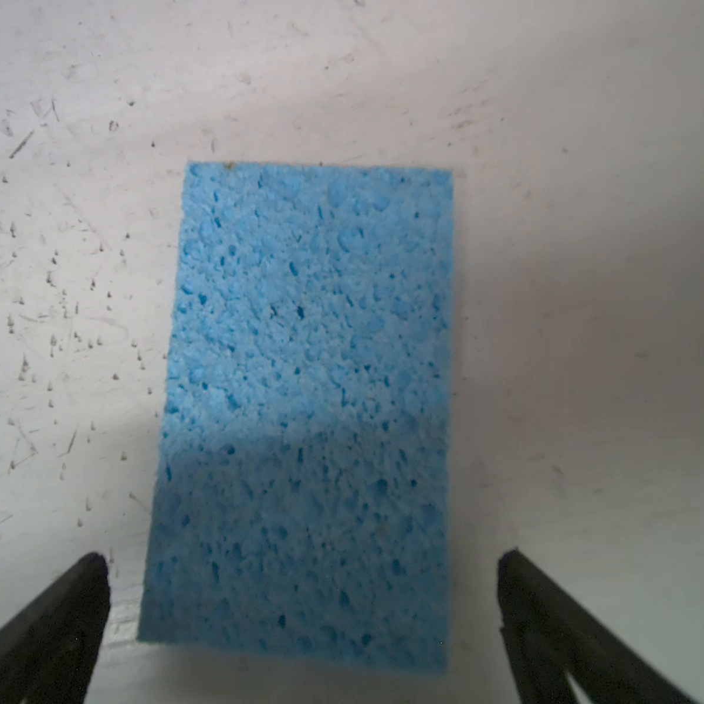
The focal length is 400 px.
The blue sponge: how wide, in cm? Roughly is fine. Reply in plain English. The blue sponge is roughly 7 centimeters across.
